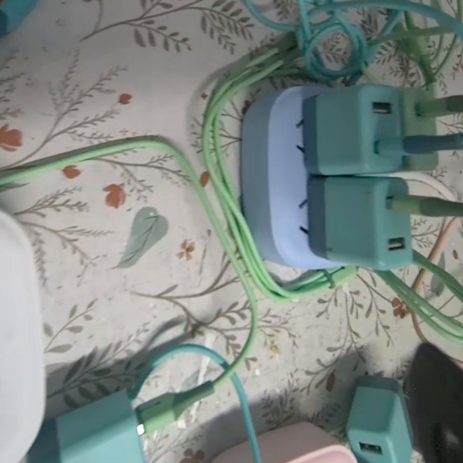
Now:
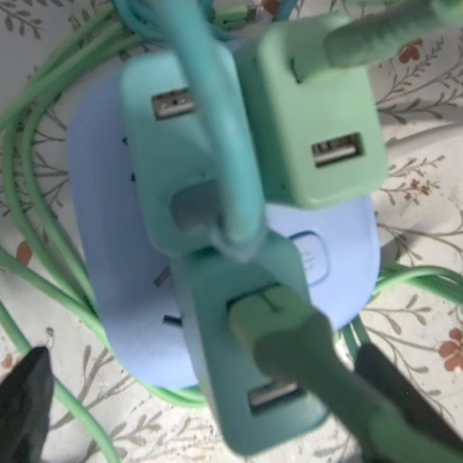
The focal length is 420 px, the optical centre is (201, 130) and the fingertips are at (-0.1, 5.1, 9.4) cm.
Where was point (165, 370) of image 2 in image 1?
[295, 257]
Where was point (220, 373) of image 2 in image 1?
[377, 229]
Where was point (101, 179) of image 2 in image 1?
[281, 141]
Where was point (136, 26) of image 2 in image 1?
[308, 68]
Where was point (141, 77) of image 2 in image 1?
[370, 92]
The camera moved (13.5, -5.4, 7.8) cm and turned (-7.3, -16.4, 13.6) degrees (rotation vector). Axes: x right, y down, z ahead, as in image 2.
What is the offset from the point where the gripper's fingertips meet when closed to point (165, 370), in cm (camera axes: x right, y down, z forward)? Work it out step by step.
In image 1: (295, 257)
Lens distortion: small
Without the rotation = (295, 257) rotated by (7.3, 16.4, -13.6) degrees = (453, 170)
Disparity in x = 453 - 165 = 288 px
Pixels from centre = 453 - 201 = 252 px
Depth = (focal length × move right - pixels from centre × move ahead) / disparity = (420 × 13.5 - 252 × 7.8) / 288 = (5670 - 1965.6) / 288 = 3704.4 / 288 = 12.9 cm
Right of the camera ≈ -1.1 cm
Down from the camera ≈ 6.9 cm
Offset = (right, down, depth) - fingertips = (-1.1, 6.9, 12.9) - (-0.1, 5.1, 9.4) = (-1.0, 1.8, 3.5) cm
Is that point where the fingertips would close? no
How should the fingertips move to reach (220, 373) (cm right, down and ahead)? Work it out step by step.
In image 1: (377, 229)
Lens distortion: small
Without the rotation = (377, 229) rotated by (7.3, 16.4, -13.6) degrees = (554, 120)
Disparity in x = 554 - 220 = 334 px
Pixels from centre = 554 - 201 = 353 px
Depth = (focal length × move right - pixels from centre × move ahead) / disparity = (420 × 13.5 - 353 × 7.8) / 334 = (5670 - 2753.4) / 334 = 2916.6 / 334 = 8.7 cm
Right of the camera ≈ 0.4 cm
Down from the camera ≈ 4.7 cm
Offset = (right, down, depth) - fingertips = (0.4, 4.7, 8.7) - (-0.1, 5.1, 9.4) = (0.5, -0.4, -0.7) cm
Is that point where the fingertips would close? yes
